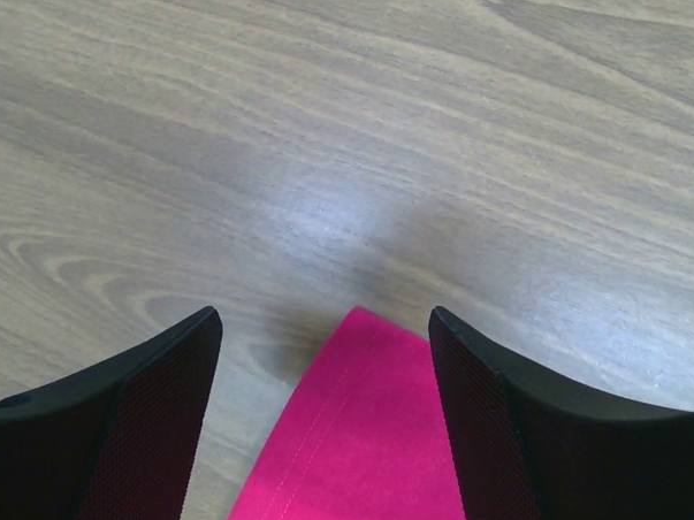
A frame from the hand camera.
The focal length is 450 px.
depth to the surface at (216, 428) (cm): 19.3
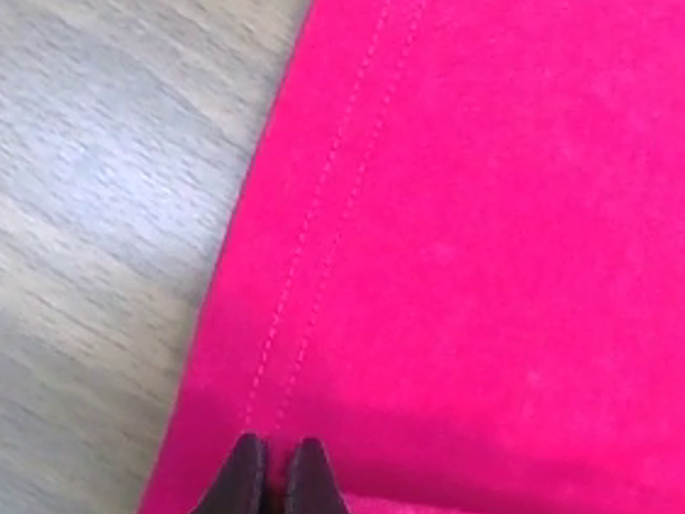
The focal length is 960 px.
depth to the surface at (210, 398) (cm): 17.2
